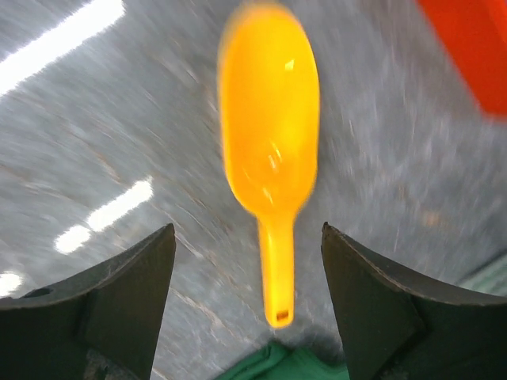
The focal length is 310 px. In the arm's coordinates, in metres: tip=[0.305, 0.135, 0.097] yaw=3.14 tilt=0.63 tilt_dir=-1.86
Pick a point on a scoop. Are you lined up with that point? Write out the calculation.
Scoop: at (270, 142)
Going straight down, the gripper lands at: (224, 187)
Offset right in the picture ≈ 0.027 m
Offset up in the picture ≈ 0.037 m
Picture right, in the arm's axes = (cos(yaw), sin(yaw)) = (cos(3.14), sin(3.14)) = (-1.000, 0.002)
Picture up, in the arm's axes = (-sin(yaw), cos(yaw)) = (-0.002, -1.000)
Move = offset right × picture right + offset up × picture up = 0.027 × (-1.000, 0.002) + 0.037 × (-0.002, -1.000) = (-0.027, -0.037) m
Target = tip + move = (0.305, 0.135) + (-0.027, -0.037) = (0.278, 0.098) m
Length of the move = √((-0.027)² + (-0.037)²) = 0.046 m
Lined up (within 0.02 m)? 0.046 ≥ 0.02, so no
